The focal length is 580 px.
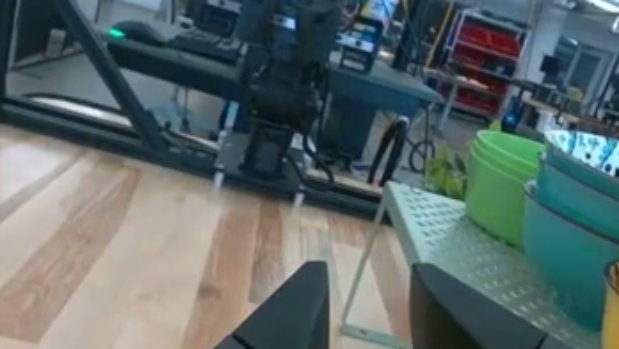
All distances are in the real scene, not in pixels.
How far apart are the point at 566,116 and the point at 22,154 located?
485.5cm

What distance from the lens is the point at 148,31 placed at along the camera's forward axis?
1262 mm

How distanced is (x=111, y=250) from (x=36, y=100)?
1.280ft

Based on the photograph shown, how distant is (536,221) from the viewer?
1.004 ft

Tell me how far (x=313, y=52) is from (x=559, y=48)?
4703mm

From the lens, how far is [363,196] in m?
0.844

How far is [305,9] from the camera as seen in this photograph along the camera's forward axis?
572 mm

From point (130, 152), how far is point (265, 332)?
2.340 feet

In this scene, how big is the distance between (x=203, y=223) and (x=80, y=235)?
138 millimetres

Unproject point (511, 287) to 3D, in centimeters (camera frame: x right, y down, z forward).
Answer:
(10.7, 6.0, 30.3)

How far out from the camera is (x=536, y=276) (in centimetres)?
33.0

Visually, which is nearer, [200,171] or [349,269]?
[349,269]

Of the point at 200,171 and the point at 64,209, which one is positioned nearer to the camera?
the point at 64,209

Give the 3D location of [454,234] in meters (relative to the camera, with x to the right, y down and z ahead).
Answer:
(0.096, 0.040, 0.380)

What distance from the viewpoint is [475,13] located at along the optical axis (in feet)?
15.485

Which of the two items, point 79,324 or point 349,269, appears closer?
point 79,324

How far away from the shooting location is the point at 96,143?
0.747m

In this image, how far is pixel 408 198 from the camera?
0.431 m

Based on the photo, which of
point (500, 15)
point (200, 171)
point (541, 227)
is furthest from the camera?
point (500, 15)

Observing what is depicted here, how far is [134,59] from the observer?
120.3 cm

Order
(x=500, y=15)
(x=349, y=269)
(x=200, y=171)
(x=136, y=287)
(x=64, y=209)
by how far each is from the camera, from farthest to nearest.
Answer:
(x=500, y=15), (x=200, y=171), (x=349, y=269), (x=64, y=209), (x=136, y=287)

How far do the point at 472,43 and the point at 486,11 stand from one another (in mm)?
276

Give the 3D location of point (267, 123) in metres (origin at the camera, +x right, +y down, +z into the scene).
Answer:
(-0.055, -0.067, 0.766)
